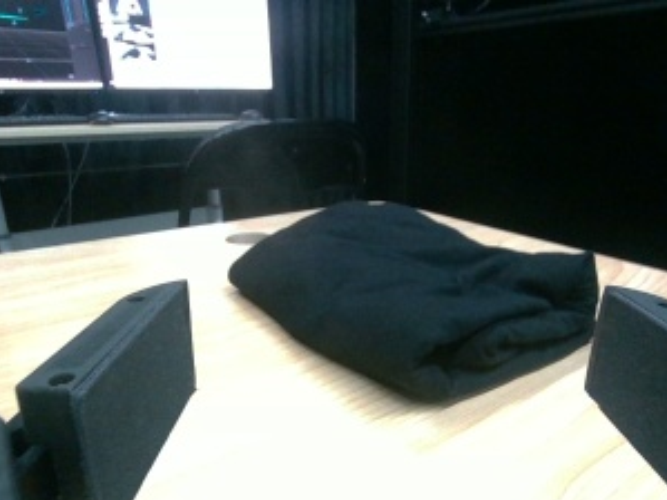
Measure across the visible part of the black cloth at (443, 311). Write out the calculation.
True size ≈ 23.0 cm
Endpoints: (240, 259), (579, 346)
Apparent size = √((579 − 240)² + (346 − 259)²) = 350 px
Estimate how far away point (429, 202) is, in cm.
152.7
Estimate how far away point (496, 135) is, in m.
1.286
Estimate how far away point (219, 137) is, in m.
0.855
